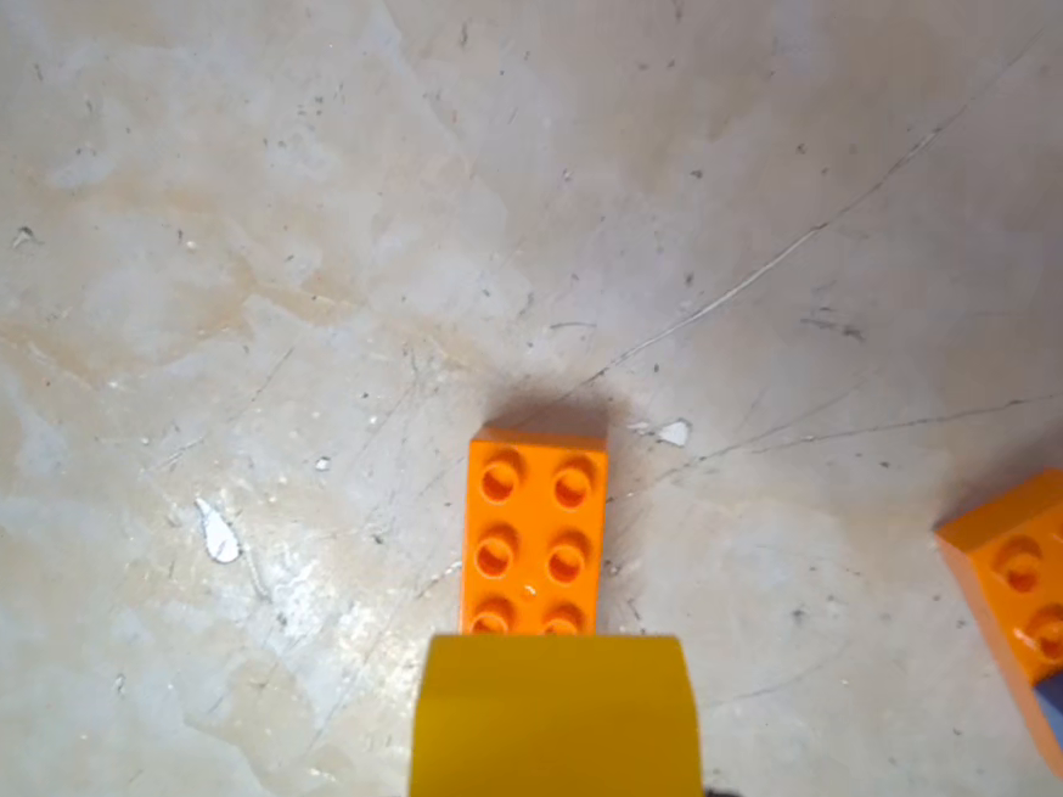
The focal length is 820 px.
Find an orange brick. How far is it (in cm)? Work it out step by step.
Pixel: (533, 480)
Endpoints: (466, 531), (602, 538)
Size in pixels = sqrt((602 - 466)^2 + (538 - 531)^2) = 136 px
Physical size: about 3.1 cm
Distance = focal length * physical size / size in pixels = 820 * 3.1 / 136 = 18.7 cm
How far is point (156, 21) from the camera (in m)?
0.20
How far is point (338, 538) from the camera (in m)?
0.21
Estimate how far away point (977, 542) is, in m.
0.18
